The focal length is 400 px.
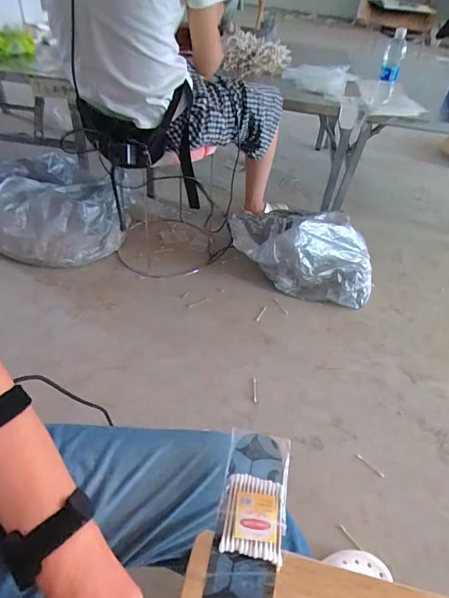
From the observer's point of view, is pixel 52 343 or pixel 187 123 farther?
pixel 52 343

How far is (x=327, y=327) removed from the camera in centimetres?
127.6

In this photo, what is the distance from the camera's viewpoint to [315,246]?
1250 millimetres

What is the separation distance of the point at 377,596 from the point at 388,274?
1.25 m

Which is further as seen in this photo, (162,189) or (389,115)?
(162,189)

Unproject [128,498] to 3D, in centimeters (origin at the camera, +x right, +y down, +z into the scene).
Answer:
(-9.8, 20.5, 40.8)

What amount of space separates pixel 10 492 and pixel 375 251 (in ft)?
4.82

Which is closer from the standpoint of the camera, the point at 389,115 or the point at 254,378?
the point at 254,378

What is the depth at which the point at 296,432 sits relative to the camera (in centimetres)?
100.7

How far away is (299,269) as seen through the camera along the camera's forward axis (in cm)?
125.7

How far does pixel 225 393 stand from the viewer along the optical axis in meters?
1.07

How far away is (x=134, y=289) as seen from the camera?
1.30 meters

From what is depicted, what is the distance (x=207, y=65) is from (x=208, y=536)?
114.5cm

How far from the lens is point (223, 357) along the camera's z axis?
1121mm

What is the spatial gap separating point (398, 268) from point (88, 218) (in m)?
1.13

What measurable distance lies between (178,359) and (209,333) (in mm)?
124

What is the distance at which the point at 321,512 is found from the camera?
883 millimetres

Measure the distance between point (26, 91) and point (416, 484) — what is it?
166.8cm

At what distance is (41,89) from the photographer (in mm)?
1315

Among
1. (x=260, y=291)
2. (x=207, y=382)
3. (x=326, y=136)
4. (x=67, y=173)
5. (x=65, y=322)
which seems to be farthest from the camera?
(x=326, y=136)

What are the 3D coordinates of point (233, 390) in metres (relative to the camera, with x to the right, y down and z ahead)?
(0.023, 0.248, 1.071)

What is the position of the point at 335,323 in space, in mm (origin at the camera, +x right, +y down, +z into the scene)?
(357, 81, 1282)

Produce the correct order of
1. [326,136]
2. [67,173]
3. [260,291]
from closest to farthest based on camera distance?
[260,291] → [67,173] → [326,136]
